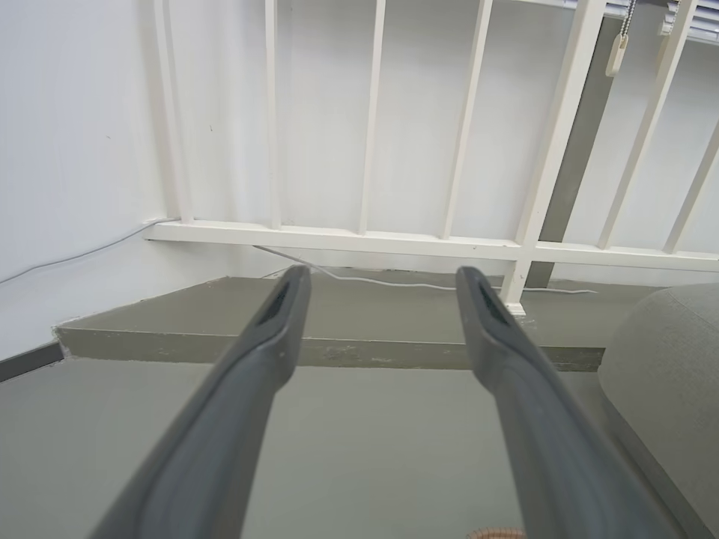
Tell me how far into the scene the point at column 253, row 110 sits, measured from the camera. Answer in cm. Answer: Around 86.2 centimeters
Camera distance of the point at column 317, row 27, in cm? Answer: Around 84.8 centimeters
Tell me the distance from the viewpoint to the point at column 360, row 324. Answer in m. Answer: Around 0.849 meters
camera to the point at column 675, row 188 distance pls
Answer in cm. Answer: Around 97.6 centimeters
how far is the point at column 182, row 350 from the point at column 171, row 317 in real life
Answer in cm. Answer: Around 8.3 centimeters
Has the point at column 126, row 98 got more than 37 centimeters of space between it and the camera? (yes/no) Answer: Yes
